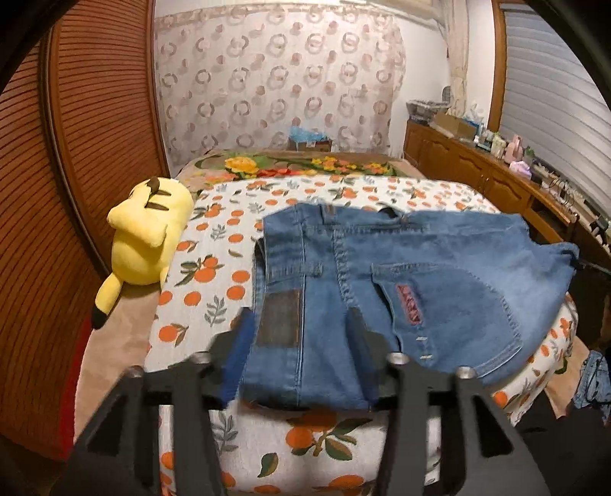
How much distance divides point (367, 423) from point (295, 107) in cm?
204.6

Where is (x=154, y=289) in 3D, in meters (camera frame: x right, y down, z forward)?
(-0.362, 0.082, 0.508)

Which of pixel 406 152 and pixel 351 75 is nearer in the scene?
pixel 351 75

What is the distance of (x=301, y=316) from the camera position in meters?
0.193

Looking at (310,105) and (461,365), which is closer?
(461,365)

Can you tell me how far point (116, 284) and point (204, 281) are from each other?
1.357 feet

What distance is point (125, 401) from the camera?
5.0 cm

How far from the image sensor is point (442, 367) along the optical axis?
0.150 m

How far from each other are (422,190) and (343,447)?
0.463 meters

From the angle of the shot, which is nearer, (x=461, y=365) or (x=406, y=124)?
(x=461, y=365)

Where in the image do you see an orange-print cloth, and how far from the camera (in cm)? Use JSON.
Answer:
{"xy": [214, 237], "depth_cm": 29.9}

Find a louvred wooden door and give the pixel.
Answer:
(76, 153)

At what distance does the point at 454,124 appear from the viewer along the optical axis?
4.202 feet

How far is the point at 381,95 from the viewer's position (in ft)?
5.336

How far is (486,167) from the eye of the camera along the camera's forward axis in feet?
3.447

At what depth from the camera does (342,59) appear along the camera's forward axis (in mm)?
1398

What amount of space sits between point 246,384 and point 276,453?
0.057 metres

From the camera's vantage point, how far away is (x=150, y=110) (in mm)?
788

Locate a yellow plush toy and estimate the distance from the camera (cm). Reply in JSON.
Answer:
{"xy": [145, 240], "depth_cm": 44.4}

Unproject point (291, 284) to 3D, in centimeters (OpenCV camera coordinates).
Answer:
(-0.7, 2.6, 22.0)
